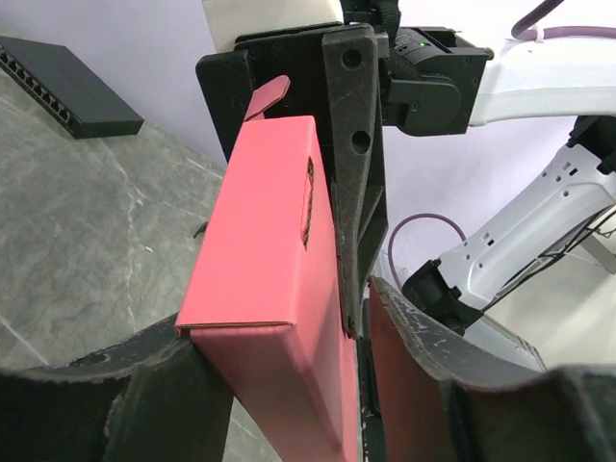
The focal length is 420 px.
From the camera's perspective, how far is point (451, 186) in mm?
732

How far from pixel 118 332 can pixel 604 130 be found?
1.554ft

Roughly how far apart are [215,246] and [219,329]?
0.022 m

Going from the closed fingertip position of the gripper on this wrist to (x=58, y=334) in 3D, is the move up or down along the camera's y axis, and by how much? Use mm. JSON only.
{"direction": "down", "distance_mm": 60}

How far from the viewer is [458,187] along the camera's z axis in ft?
2.404

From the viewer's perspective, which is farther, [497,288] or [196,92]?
[196,92]

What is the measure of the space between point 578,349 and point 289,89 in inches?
54.41

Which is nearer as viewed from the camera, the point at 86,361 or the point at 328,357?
the point at 86,361

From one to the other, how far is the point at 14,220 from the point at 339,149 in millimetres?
332

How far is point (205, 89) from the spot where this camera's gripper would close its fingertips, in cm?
9.1

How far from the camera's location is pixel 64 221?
400mm

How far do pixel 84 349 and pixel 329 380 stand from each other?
0.273 meters

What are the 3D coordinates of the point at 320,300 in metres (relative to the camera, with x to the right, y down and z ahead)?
(0.004, 0.019, 0.116)

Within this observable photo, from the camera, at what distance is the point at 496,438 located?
0.151 ft

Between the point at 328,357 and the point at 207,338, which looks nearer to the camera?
the point at 207,338

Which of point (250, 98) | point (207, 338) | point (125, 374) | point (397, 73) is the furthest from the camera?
point (397, 73)

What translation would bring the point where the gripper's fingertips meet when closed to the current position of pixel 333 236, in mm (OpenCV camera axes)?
(10, -16, 15)

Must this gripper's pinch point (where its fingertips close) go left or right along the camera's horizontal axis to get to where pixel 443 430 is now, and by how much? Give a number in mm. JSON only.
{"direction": "right", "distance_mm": 18}

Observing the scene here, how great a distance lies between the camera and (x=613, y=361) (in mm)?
1242

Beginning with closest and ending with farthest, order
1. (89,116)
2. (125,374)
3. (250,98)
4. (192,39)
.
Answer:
(125,374) < (250,98) < (89,116) < (192,39)

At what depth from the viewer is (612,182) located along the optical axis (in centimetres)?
37.7

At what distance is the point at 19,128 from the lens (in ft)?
1.488

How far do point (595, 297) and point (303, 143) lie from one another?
1.263m

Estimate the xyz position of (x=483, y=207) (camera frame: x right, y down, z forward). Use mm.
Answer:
(325, -43, 752)

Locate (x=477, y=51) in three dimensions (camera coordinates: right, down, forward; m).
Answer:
(0.112, -0.118, 0.269)

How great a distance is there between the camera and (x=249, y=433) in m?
0.353

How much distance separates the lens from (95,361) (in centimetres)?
7.4
